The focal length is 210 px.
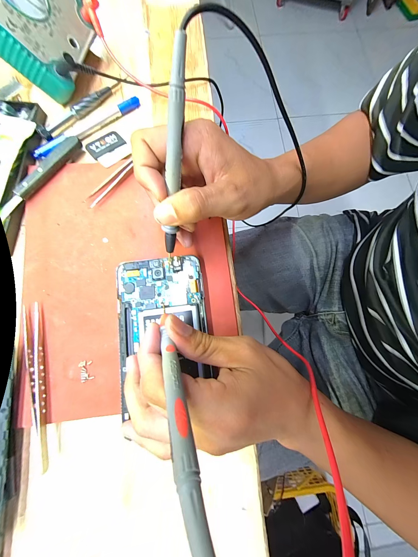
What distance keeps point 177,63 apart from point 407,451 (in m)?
0.337

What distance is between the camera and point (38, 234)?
0.681 ft

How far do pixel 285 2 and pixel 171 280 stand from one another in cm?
217.2

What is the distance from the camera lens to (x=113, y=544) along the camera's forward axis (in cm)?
18.6

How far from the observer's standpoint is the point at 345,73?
1474mm

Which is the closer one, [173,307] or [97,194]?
[173,307]

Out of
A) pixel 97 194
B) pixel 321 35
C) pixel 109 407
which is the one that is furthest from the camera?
pixel 321 35

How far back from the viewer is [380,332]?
26.8 centimetres

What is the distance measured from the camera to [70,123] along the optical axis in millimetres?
242

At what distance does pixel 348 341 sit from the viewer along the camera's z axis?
321mm

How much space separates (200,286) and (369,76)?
2.256 m

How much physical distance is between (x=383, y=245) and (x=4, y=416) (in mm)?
419

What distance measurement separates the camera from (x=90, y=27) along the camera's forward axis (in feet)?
0.783

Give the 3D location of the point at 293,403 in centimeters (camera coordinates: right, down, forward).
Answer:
(5.7, 8.4, 14.1)

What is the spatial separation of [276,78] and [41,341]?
197.6 centimetres

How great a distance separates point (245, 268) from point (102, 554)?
0.331 meters

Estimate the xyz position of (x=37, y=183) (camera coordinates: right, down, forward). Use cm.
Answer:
(-17.2, -9.6, 21.2)

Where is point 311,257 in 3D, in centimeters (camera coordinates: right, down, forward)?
(17.0, -3.5, 34.9)

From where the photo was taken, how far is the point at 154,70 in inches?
10.39

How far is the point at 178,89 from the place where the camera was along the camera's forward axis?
118 millimetres

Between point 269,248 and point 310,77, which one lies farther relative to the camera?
point 310,77

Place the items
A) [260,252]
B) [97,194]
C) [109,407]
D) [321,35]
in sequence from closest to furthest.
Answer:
1. [109,407]
2. [97,194]
3. [260,252]
4. [321,35]
